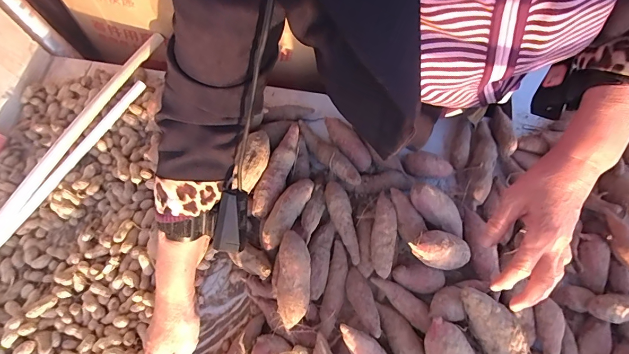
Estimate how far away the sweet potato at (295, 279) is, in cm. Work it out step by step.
Edge pixels: (292, 230), (290, 329)
Actual size ~ 13.5 cm
Size in the image = sqrt((292 - 290)**2 + (329 - 230)**2) = 99 px
Focal length ~ 360 px
Distance = focal length * actual size / size in the image = 360 * 13.5 / 99 = 49.1 cm
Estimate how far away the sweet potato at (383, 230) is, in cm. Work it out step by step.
Edge pixels: (388, 198), (378, 275)
Actual size ~ 11.4 cm
Size in the image = sqrt((388 - 378)**2 + (275 - 198)**2) = 78 px
Distance = focal length * actual size / size in the image = 360 * 11.4 / 78 = 52.6 cm
